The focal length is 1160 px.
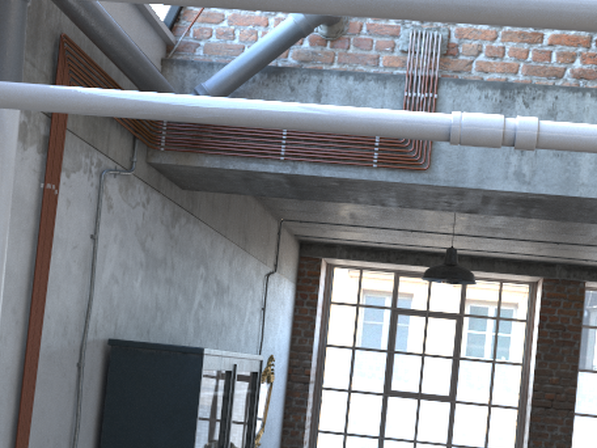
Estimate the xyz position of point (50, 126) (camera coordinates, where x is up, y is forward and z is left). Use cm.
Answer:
(45, 548, 116)

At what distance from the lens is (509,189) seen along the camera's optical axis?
23.2ft

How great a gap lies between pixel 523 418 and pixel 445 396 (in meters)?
1.09

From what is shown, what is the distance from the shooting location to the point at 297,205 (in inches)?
475

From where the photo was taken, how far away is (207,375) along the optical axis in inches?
274

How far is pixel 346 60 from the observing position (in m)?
7.39

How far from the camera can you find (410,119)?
3.94 m

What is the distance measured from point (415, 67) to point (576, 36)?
1013 mm

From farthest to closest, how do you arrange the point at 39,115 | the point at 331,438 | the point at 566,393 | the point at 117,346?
the point at 331,438 → the point at 566,393 → the point at 117,346 → the point at 39,115

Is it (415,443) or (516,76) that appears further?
(415,443)

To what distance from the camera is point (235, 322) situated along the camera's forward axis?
11.0 meters

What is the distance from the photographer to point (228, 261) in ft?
34.2

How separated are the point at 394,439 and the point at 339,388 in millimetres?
1038

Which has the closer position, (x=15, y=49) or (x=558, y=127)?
(x=558, y=127)

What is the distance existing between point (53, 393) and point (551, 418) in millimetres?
10285

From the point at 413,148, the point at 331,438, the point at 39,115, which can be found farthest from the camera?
the point at 331,438

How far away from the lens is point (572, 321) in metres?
15.1

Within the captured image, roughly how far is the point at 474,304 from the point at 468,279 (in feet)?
18.8

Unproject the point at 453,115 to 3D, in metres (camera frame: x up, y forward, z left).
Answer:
(0.36, 3.93, -0.52)

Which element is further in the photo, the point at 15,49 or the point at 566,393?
the point at 566,393

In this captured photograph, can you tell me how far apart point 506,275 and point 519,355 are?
125cm

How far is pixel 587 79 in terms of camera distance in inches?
284

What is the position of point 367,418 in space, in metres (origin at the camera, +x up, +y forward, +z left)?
(-2.70, 15.98, -0.96)
